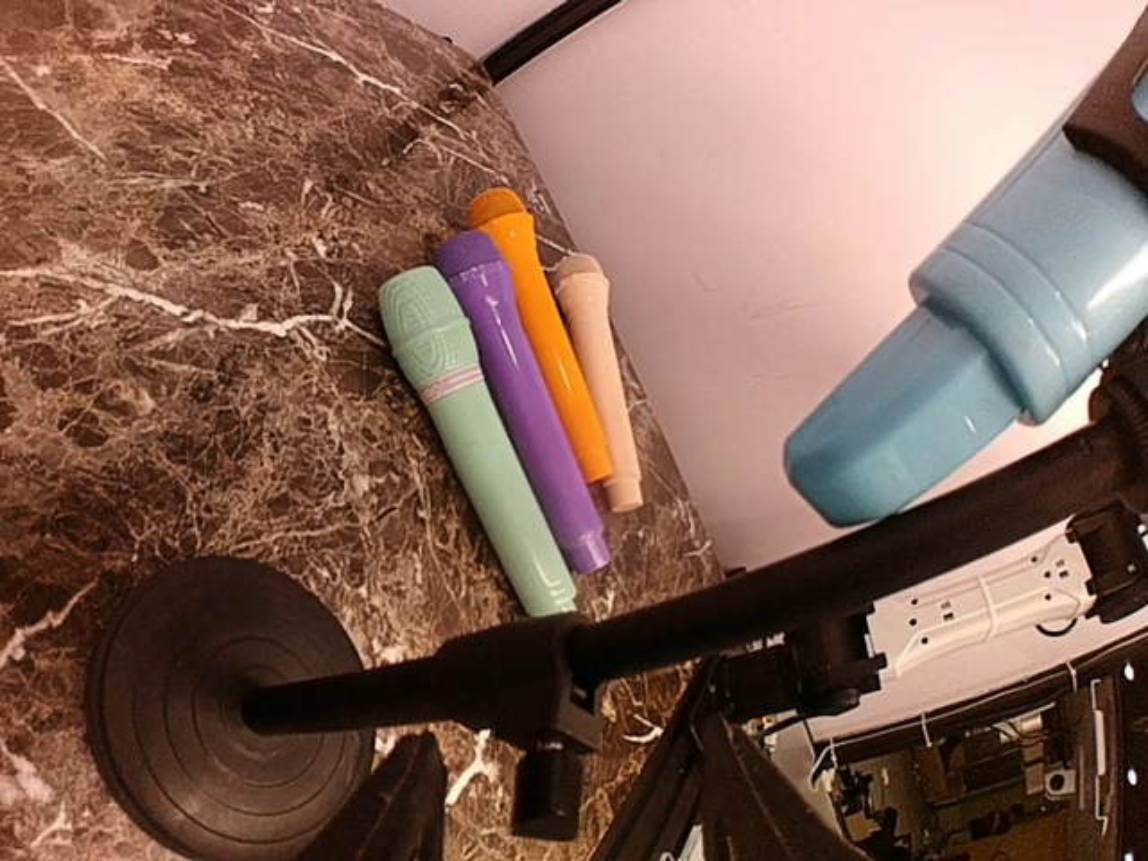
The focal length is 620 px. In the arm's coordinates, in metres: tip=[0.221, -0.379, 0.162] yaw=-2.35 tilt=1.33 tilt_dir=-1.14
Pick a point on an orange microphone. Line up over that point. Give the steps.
Orange microphone: at (499, 214)
Where the gripper would land: (554, 761)
Gap right in the picture ≈ 0.067 m, after correcting for the viewing angle (in raw pixels, the point is left of the landing spot)
Gap up in the picture ≈ 0.388 m
Picture right, in the arm's axes = (cos(yaw), sin(yaw)) = (cos(-2.35), sin(-2.35)) = (-0.703, -0.711)
Picture up, in the arm's axes = (-sin(yaw), cos(yaw)) = (0.711, -0.703)
Move = gap right × picture right + gap up × picture up = 0.067 × (-0.703, -0.711) + 0.388 × (0.711, -0.703) = (0.229, -0.320) m
Target = tip + move = (0.221, -0.379) + (0.229, -0.320) = (0.450, -0.699) m
Length of the move = √(0.229² + (-0.320)²) = 0.393 m
Lined up before the move (within 0.02 m)? 0.393 ≥ 0.02, so no
